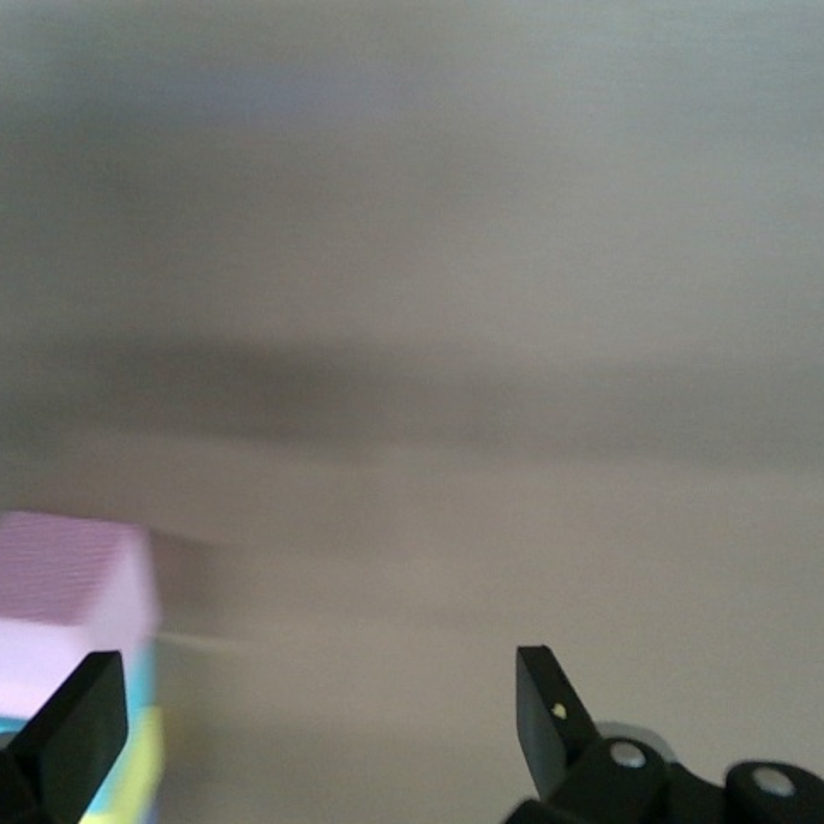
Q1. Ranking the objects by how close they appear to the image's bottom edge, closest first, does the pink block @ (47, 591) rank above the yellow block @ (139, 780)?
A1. no

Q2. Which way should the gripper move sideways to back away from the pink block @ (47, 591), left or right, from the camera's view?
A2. right

